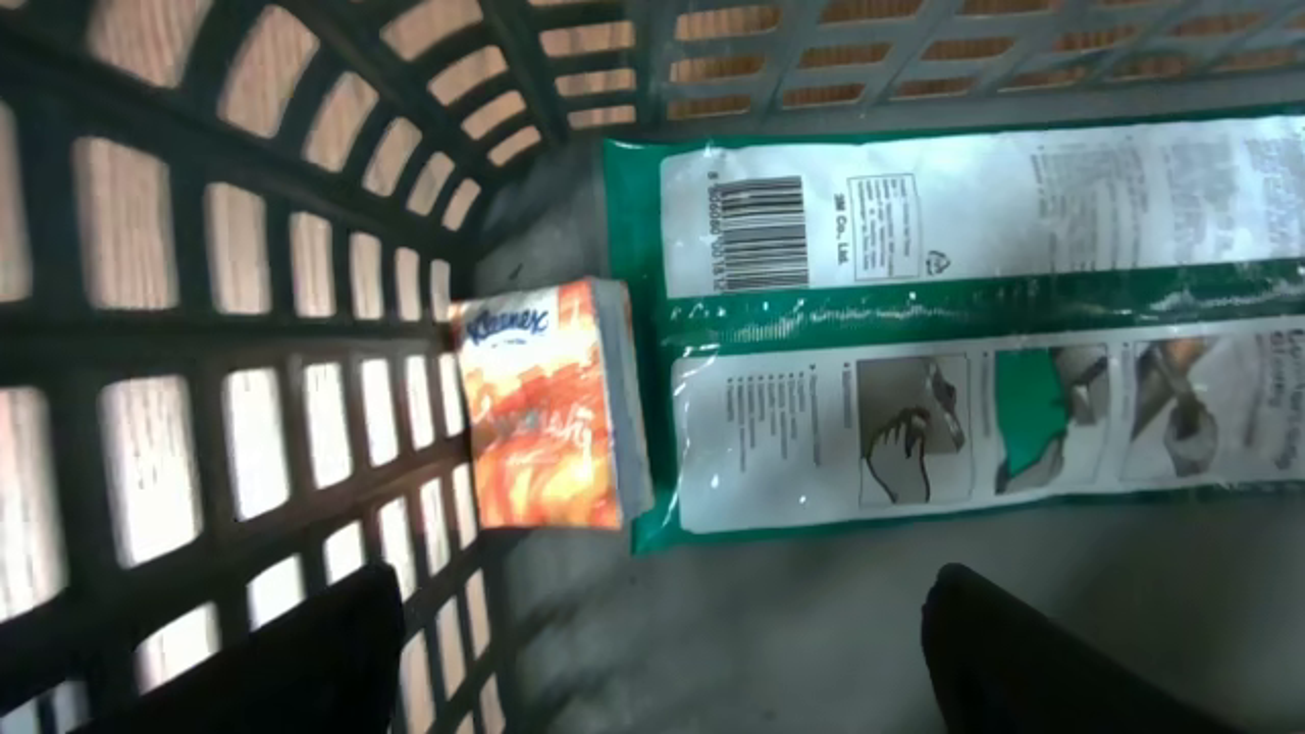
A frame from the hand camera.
Query: If you listed the objects in the order a Hebrew reader scans a line, which comes first, the orange tissue pack or the green-and-white packet at pixel <979, 329>?
Options: the orange tissue pack | the green-and-white packet
Result: the green-and-white packet
Query: After rotating the picture half a turn, is the green-and-white packet at pixel <979, 329> on the right or left of the orange tissue pack?
Options: right | left
Result: left
